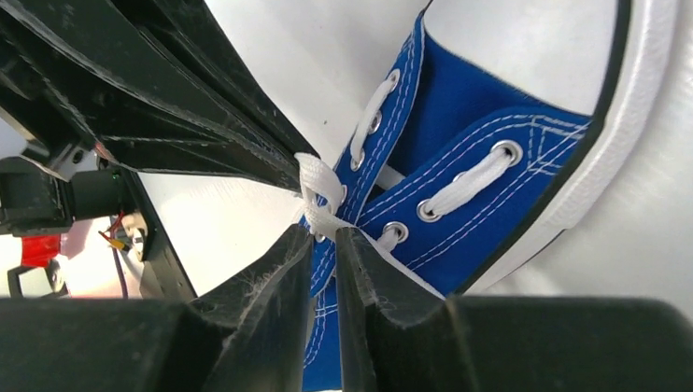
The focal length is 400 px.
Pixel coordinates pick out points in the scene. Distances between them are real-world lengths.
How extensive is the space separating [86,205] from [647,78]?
540 millimetres

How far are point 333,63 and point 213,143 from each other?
10.9 centimetres

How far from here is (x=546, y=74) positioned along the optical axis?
0.12 meters

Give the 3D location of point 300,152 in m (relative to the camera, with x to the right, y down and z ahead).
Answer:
(-0.018, -0.017, 0.158)

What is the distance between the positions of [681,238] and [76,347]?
16.8 centimetres

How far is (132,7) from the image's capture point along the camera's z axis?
118 millimetres

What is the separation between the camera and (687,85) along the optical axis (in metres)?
0.13

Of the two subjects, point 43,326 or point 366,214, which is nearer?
point 43,326

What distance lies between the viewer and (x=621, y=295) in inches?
6.08

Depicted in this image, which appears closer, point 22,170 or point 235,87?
point 235,87

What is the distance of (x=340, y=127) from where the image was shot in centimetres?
23.8

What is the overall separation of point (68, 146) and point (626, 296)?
0.716ft

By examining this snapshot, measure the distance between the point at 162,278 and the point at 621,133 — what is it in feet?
1.56

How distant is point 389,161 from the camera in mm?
161

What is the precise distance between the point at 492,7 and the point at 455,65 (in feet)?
0.07

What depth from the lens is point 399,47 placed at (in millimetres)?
202

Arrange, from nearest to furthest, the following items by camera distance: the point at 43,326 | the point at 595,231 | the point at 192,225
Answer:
the point at 43,326 → the point at 595,231 → the point at 192,225

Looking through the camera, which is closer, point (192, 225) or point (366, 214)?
point (366, 214)

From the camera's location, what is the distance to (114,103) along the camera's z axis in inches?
5.47

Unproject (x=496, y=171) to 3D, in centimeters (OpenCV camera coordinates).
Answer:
(5.1, -0.9, 13.9)

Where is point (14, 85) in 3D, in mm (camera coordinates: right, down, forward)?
(-97, -32, 111)

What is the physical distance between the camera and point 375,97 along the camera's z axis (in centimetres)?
16.1

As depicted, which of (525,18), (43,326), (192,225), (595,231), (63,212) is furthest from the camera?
(63,212)
